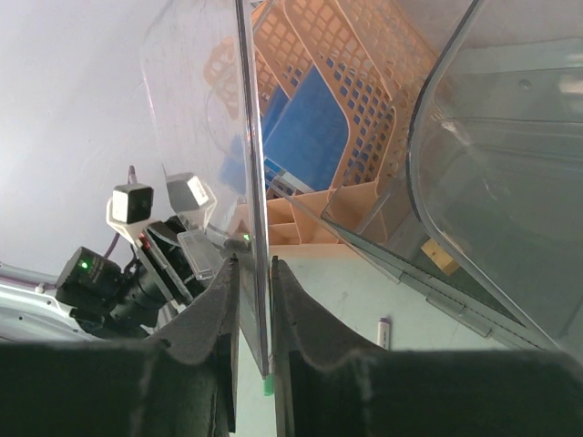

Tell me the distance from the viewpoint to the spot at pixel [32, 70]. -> 0.782 m
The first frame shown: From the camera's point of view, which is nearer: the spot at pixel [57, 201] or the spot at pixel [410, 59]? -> The spot at pixel [410, 59]
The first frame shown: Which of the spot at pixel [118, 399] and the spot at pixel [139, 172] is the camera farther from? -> The spot at pixel [139, 172]
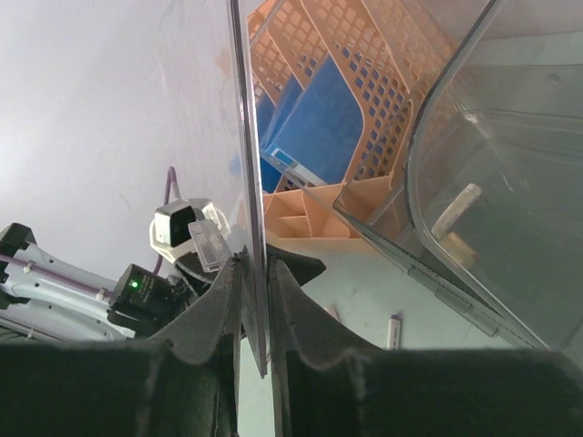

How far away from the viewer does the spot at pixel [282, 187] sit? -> 0.682 m
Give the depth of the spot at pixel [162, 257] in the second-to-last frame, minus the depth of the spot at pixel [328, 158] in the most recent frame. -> -0.179 m
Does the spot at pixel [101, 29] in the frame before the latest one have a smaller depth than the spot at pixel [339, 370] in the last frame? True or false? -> False
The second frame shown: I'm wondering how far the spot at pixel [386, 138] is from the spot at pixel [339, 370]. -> 0.593 m
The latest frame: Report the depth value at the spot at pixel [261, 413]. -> 0.549 m
